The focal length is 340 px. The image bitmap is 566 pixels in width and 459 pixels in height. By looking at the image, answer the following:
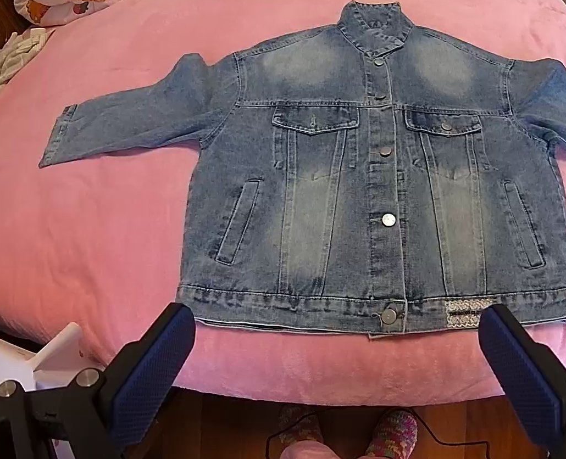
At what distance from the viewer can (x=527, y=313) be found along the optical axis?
307 millimetres

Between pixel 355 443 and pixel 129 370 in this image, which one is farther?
pixel 355 443

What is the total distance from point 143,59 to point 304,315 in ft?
2.095

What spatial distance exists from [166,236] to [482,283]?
399mm

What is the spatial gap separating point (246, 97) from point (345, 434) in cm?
78.9

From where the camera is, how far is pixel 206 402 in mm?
860

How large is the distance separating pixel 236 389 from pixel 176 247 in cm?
19.3

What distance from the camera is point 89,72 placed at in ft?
2.177

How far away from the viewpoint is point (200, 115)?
49.8 cm

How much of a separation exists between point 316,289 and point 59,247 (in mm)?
411

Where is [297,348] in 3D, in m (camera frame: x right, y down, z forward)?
(0.013, 0.131, 0.356)

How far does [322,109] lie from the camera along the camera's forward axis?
18.58 inches

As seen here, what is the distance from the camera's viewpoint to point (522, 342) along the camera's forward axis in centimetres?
7.3

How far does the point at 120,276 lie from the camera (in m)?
0.424

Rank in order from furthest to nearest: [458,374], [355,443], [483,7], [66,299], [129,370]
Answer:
[355,443], [483,7], [66,299], [458,374], [129,370]

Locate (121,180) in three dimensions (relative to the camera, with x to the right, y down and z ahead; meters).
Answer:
(-0.260, -0.073, 0.491)

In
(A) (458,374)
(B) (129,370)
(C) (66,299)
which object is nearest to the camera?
(B) (129,370)

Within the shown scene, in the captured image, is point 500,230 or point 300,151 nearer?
point 500,230

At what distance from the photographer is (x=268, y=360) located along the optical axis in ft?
1.185

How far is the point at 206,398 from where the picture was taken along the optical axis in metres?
0.865

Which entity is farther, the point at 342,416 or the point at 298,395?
the point at 342,416

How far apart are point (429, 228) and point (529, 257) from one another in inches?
5.45

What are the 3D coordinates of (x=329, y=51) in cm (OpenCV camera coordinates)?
(7.5, -31.2, 53.1)
